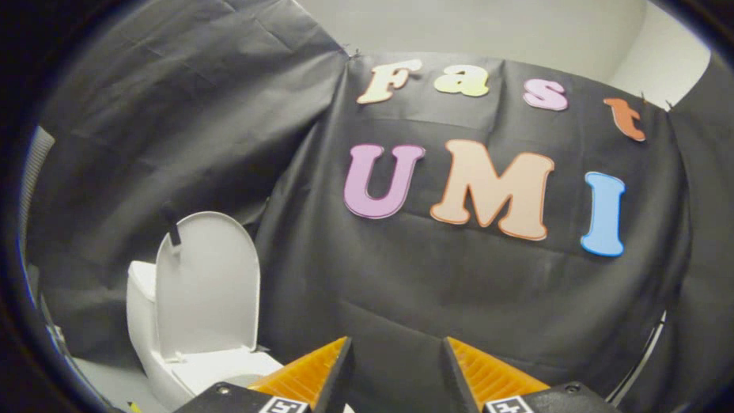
### Which is the more faraway one, point column 572, row 346 or point column 503, row 91? Return JSON.
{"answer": "point column 503, row 91"}

### What is the distance between the black cloth wall located at column 447, row 292 and point column 503, row 270, measured point to point? Give it in cm. Roughly is fine. Return JSON.
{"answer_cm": 17}

### Determine whether the black cloth wall located at column 447, row 292 is positioned at a distance of less than 90 cm from the camera. Return JSON.
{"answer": true}

### Of point column 233, row 107 and point column 381, row 408, which sits deeper in the scene? Return JSON.
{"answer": "point column 233, row 107"}

### Where along the depth axis is point column 503, row 270, counting from the camera? Give it in cm. Roughly is fine. Return JSON.
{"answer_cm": 58}

